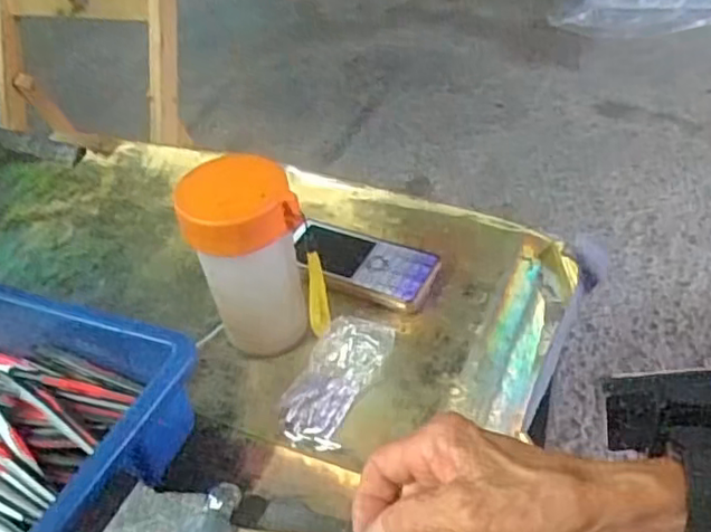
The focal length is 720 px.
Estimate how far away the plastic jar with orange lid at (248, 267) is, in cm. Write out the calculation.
Opposite edges: (211, 159), (294, 346)
Real size across the line of sight ~ 13.6 cm
Size in pixels = sqrt((294 - 211)**2 + (346 - 159)**2) = 205 px
Depth = focal length * real size / size in pixels = 720 * 13.6 / 205 = 47.8 cm
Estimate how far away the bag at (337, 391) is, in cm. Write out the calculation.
Opposite edges: (367, 319), (299, 443)
Real size across the line of sight ~ 9.4 cm
Size in pixels = sqrt((367 - 299)**2 + (443 - 319)**2) = 141 px
Depth = focal length * real size / size in pixels = 720 * 9.4 / 141 = 48.0 cm
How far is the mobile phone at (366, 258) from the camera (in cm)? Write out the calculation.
Opposite edges: (294, 238), (434, 277)
Real size across the line of sight ~ 11.3 cm
Size in pixels = sqrt((434 - 294)**2 + (277 - 238)**2) = 145 px
Depth = focal length * real size / size in pixels = 720 * 11.3 / 145 = 56.1 cm
